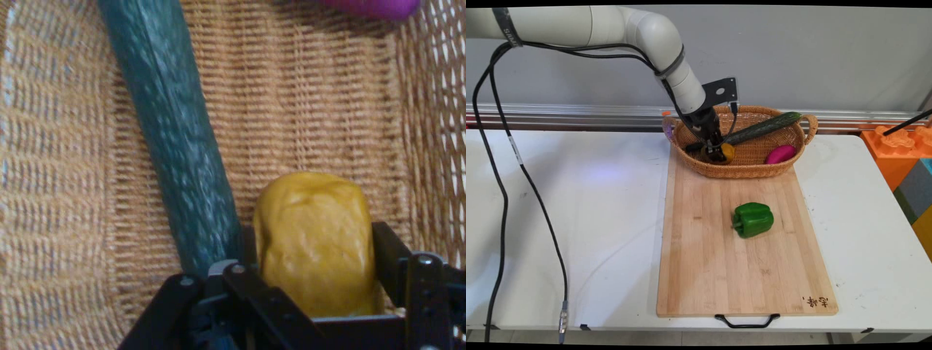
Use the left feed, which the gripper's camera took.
Input: Work out whether the spot at (47, 199) or the yellow bell pepper at (314, 241) is the more distant one.
Output: the spot at (47, 199)
Input: Please compare the spot at (9, 318) and the spot at (206, 293) and say which is nearer to the camera.
Output: the spot at (206, 293)
Input: Checking: how far is the spot at (47, 199) from the yellow bell pepper at (314, 241)? Use mm.
Output: roughly 151 millimeters
Input: So how far away from us is the spot at (354, 103) in this picture? Use mm.
Output: roughly 240 millimeters
